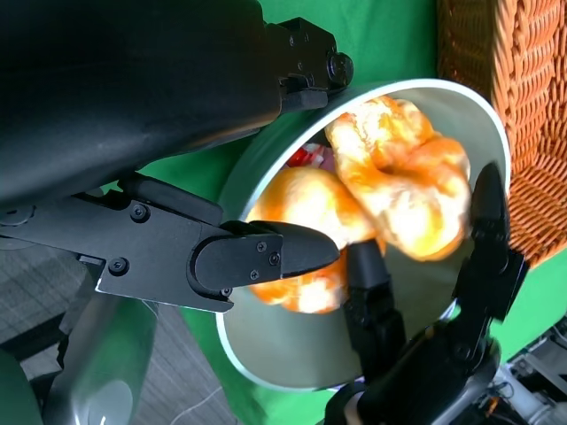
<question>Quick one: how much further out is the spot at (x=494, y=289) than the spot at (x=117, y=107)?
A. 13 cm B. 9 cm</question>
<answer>A.</answer>
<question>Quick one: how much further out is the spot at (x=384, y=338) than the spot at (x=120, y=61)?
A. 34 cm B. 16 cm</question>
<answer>B.</answer>
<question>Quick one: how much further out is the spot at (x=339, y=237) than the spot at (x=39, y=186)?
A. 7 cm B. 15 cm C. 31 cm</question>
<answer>B.</answer>
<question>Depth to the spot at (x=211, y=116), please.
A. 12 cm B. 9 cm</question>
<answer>B.</answer>
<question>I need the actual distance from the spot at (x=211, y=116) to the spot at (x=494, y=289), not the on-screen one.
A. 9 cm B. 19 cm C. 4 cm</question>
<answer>B.</answer>
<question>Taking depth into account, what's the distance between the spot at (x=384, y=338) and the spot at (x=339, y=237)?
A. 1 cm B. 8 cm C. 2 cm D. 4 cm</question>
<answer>B.</answer>
